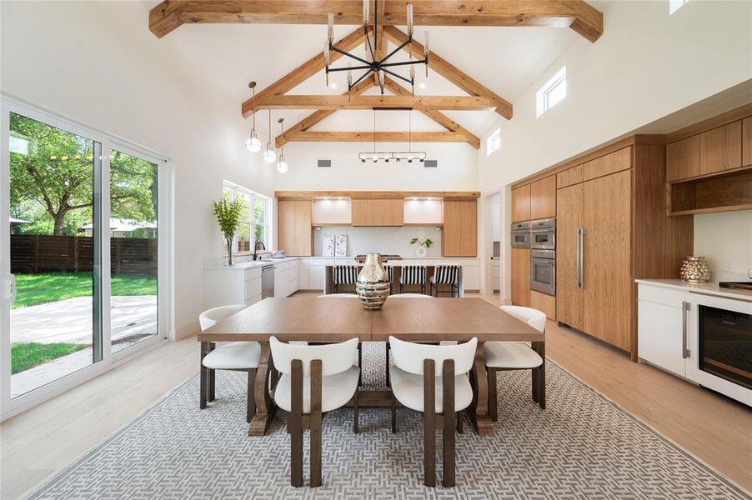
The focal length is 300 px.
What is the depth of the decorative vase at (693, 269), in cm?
275.0
